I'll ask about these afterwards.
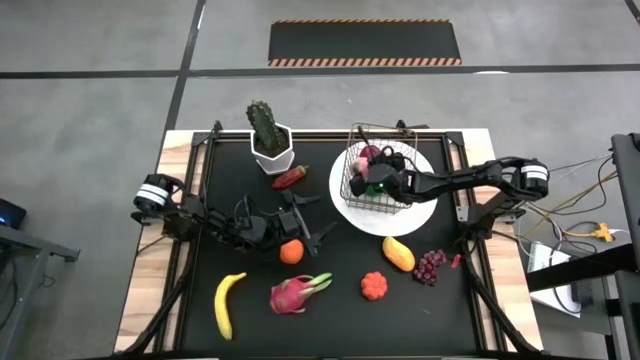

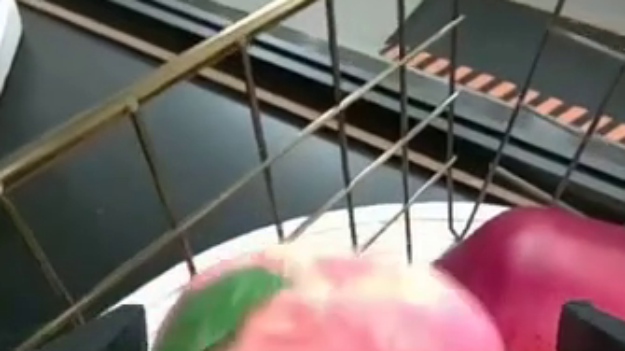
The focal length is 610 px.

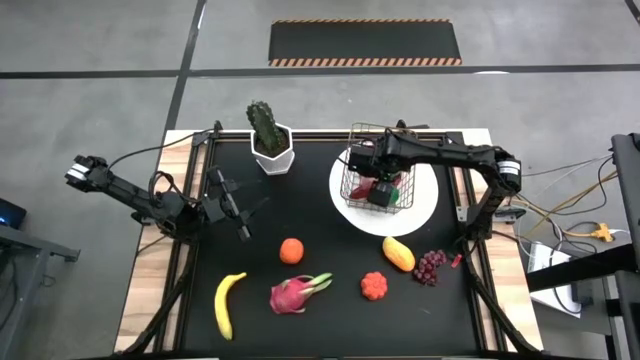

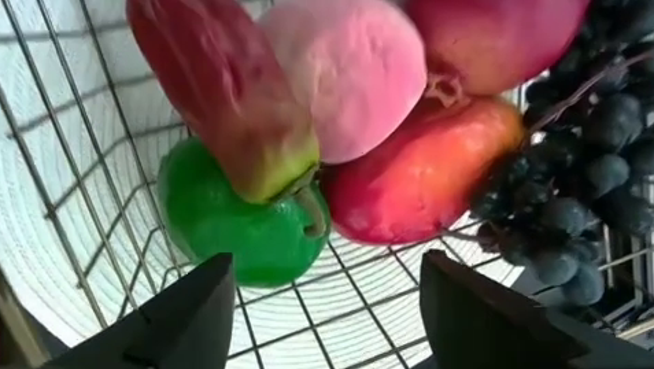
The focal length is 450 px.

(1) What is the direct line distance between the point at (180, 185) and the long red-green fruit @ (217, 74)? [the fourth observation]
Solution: 5.6 cm
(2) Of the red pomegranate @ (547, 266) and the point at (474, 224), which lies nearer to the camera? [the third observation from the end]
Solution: the red pomegranate @ (547, 266)
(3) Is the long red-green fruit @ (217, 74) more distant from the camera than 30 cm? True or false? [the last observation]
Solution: false
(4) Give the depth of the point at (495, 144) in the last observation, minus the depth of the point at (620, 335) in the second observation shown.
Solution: 14.1 cm
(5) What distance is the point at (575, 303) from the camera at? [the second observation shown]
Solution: 10.3 cm
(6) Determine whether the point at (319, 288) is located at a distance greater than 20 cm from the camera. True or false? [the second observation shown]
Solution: false
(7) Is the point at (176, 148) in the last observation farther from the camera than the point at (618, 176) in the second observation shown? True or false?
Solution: false
